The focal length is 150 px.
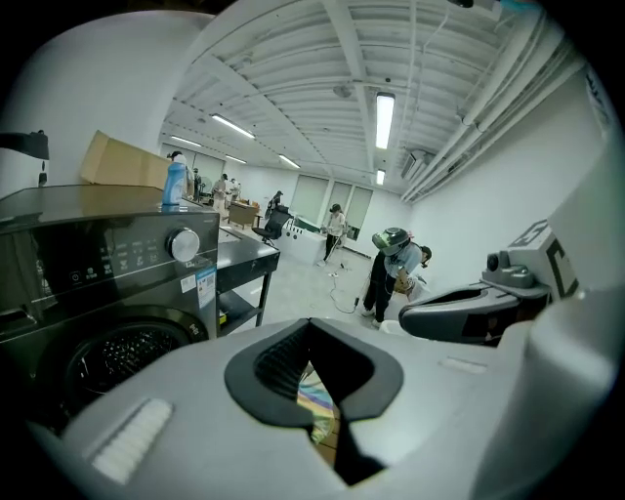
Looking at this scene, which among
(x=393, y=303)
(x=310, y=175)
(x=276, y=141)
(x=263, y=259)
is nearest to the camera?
(x=263, y=259)

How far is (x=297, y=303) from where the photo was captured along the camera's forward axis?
1895 mm

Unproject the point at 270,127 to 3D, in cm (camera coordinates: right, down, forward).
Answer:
(-92.5, -288.9, 287.6)

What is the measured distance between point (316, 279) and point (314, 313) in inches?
37.80

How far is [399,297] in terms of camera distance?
1.898 meters

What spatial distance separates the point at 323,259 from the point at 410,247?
8.197 ft

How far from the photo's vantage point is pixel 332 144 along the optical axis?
3.162 meters

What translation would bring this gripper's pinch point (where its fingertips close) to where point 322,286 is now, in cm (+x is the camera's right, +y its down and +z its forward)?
(21.8, 61.9, 241.8)

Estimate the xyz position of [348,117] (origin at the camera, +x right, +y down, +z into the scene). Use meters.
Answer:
(0.663, -2.267, 2.015)

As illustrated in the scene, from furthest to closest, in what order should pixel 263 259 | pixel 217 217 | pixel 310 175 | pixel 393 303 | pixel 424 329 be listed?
1. pixel 310 175
2. pixel 393 303
3. pixel 263 259
4. pixel 217 217
5. pixel 424 329

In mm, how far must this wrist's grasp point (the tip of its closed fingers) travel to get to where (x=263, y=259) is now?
783

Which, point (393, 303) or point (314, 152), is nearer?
point (393, 303)

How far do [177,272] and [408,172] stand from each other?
4013mm

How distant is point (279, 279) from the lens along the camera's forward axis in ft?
7.688

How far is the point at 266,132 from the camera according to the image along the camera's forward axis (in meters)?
3.139

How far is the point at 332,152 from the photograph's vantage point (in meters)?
3.646

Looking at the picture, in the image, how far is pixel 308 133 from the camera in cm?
293.0

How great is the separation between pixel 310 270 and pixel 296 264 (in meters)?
0.347

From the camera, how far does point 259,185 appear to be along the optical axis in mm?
5041

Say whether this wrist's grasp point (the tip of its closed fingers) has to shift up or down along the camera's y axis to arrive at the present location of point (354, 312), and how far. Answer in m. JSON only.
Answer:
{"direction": "down", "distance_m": 0.890}

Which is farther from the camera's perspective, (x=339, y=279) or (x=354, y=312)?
(x=339, y=279)

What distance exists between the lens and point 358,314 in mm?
1989

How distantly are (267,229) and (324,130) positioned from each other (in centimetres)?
253.0

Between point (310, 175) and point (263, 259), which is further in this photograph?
point (310, 175)

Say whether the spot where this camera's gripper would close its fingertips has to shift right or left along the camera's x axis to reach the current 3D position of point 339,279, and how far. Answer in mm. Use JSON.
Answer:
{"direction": "right", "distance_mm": 603}

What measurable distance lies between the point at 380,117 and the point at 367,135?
31.81 inches

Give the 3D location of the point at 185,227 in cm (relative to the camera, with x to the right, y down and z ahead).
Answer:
(-23.2, -4.0, 22.5)
